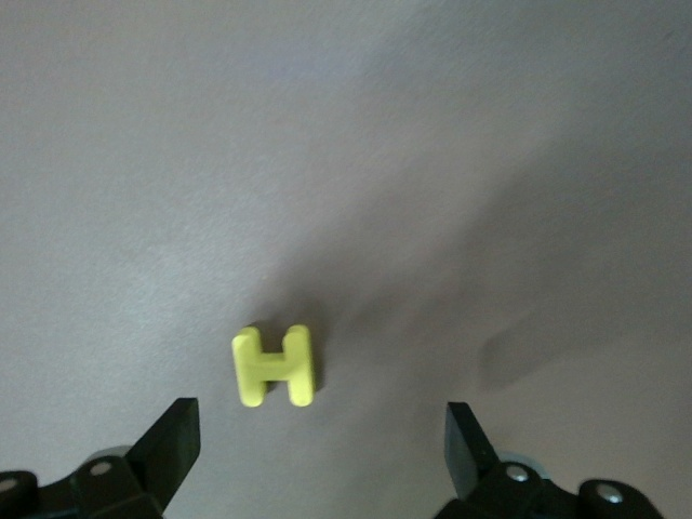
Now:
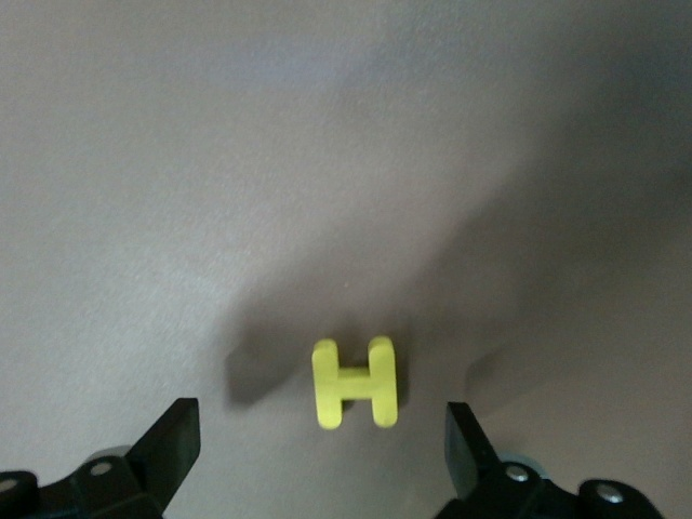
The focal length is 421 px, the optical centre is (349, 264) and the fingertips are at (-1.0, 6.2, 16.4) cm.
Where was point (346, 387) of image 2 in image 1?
[265, 371]
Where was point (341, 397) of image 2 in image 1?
[261, 379]
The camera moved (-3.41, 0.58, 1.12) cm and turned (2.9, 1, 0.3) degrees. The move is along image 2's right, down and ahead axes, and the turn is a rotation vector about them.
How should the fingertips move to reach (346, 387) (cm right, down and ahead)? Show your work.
In image 1: (265, 371)
Lens distortion: small
Corrected for the turn = (265, 371) rotated by (-2.9, -1, -0.3) degrees = (257, 395)
Parallax in x = 257 − 346 = -89 px
Pixels from centre = 257 − 349 = -92 px
Depth = (focal length × move right − pixels from centre × move ahead) / parallax = (421 × (-3.41) − (-92) × 1.12) / (-89) = (-1435.61 − (-103.04)) / (-89) = -1332.57 / (-89) = 15.0 cm
Right of the camera = (x − centre x) × depth / focal length = (346 − 349) × 15.0 / 421 = -0.1 cm
Down from the camera = (y − centre y) × depth / focal length = (387 − 264) × 15.0 / 421 = 4.4 cm
From the fingertips = (right, down, depth) − fingertips = (-0.1, 4.4, 15.0) − (-1.0, 6.2, 16.4) = (0.9, -1.8, -1.4) cm
Would the fingertips close on that exact spot? no
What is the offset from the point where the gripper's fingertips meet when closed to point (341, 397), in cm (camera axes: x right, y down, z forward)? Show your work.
In image 1: (261, 379)
Lens distortion: small
Corrected for the turn = (261, 379) rotated by (-2.9, -1, -0.3) degrees = (253, 403)
Parallax in x = 253 − 341 = -88 px
Pixels from centre = 253 − 349 = -96 px
Depth = (focal length × move right − pixels from centre × move ahead) / parallax = (421 × (-3.41) − (-96) × 1.12) / (-88) = (-1435.61 − (-107.52)) / (-88) = -1328.09 / (-88) = 15.1 cm
Right of the camera = (x − centre x) × depth / focal length = (341 − 349) × 15.1 / 421 = -0.3 cm
Down from the camera = (y − centre y) × depth / focal length = (397 − 264) × 15.1 / 421 = 4.8 cm
From the fingertips = (right, down, depth) − fingertips = (-0.3, 4.8, 15.1) − (-1.0, 6.2, 16.4) = (0.7, -1.4, -1.3) cm
Would the fingertips close on that exact spot? maybe
